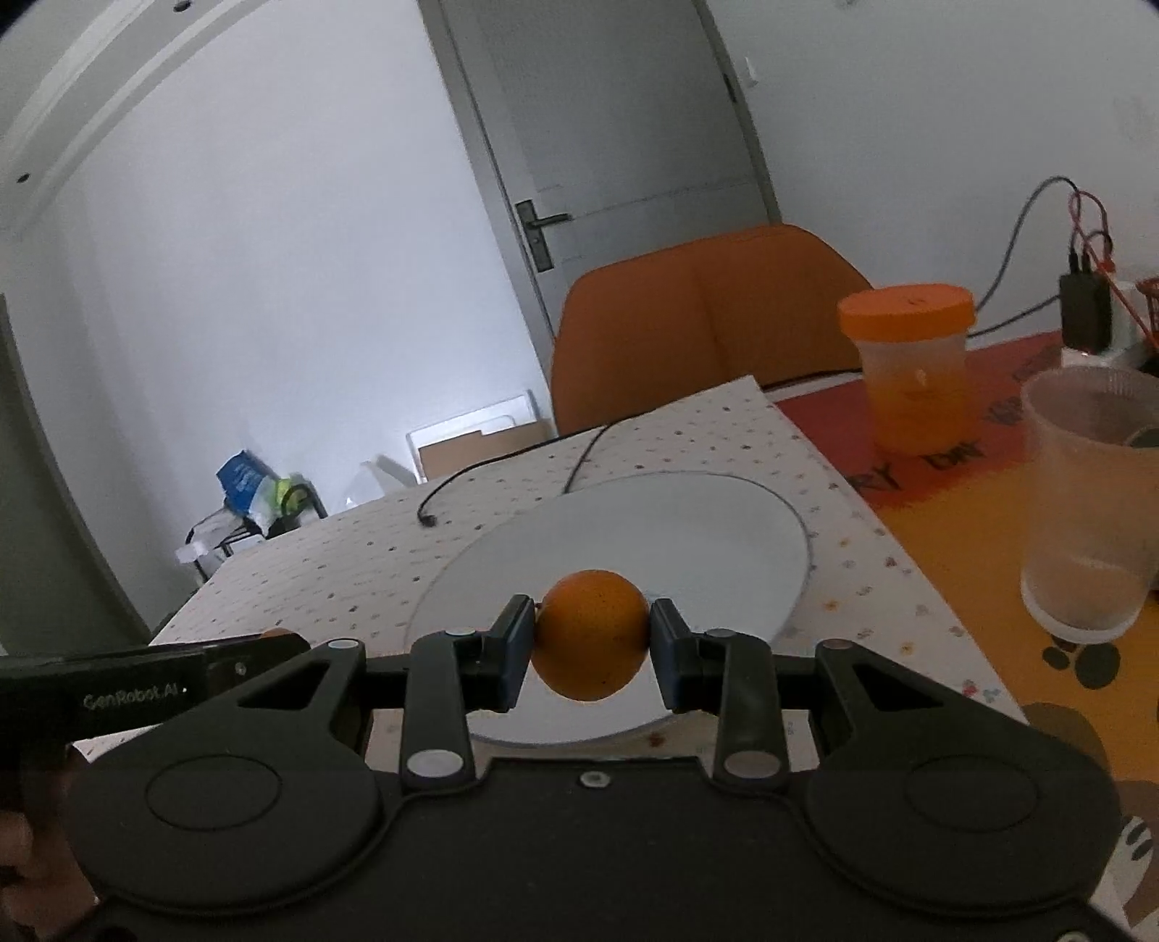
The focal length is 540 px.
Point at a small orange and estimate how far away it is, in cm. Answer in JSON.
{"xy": [593, 616], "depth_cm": 12.3}
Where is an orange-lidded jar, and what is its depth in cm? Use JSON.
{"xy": [907, 332], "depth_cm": 28.1}
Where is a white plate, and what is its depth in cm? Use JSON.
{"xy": [714, 544], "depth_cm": 28.5}
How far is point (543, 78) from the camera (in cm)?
130.1
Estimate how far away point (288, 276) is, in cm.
152.0
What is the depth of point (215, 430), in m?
1.715
